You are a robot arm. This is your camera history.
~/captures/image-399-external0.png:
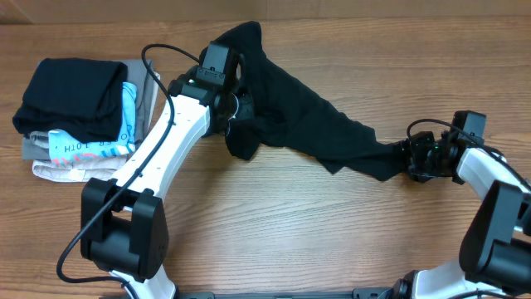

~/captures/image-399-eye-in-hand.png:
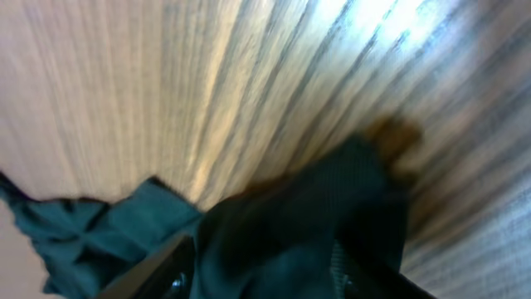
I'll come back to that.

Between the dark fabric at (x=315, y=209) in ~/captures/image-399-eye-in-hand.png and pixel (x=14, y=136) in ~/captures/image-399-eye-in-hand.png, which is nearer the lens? The dark fabric at (x=315, y=209) in ~/captures/image-399-eye-in-hand.png
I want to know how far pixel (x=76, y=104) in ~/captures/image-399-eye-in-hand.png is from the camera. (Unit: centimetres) Around 16.2 centimetres
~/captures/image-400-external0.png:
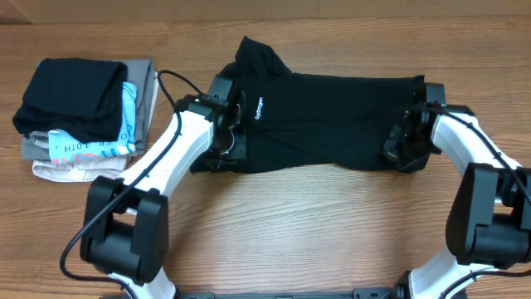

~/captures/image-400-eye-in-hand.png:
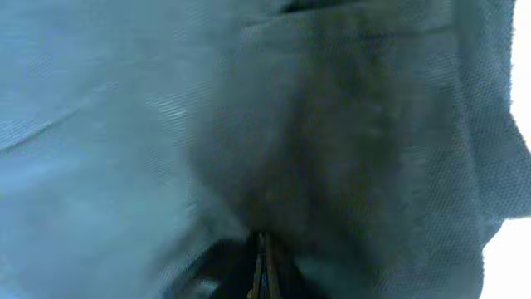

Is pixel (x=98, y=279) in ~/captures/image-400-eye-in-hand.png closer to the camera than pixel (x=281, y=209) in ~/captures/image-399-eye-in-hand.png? No
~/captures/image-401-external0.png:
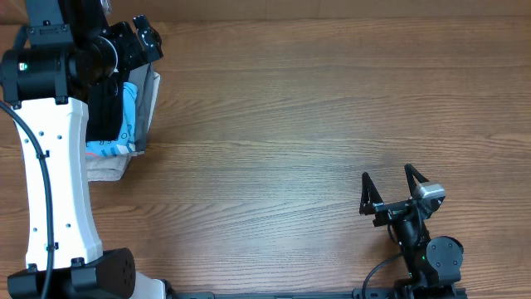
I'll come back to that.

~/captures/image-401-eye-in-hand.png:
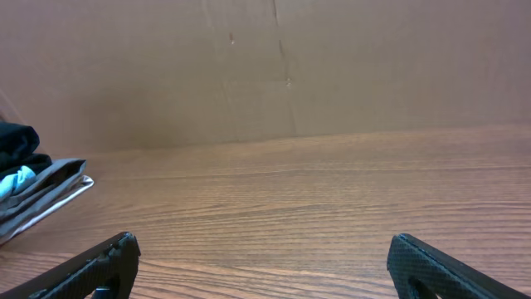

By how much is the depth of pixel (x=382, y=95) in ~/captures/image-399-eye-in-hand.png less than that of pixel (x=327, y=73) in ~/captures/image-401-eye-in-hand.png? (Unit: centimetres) 49.2 centimetres
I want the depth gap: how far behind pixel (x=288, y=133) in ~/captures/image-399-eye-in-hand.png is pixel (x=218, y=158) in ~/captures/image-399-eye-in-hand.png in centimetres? Around 2.6 centimetres
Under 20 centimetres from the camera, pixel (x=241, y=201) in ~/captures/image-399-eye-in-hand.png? Yes
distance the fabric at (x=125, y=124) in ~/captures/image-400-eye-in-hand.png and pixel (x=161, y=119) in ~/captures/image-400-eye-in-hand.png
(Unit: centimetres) Around 1.4 centimetres
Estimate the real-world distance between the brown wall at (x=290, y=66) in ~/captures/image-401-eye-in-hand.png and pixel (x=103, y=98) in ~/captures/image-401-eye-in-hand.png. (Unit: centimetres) Around 50.2 centimetres
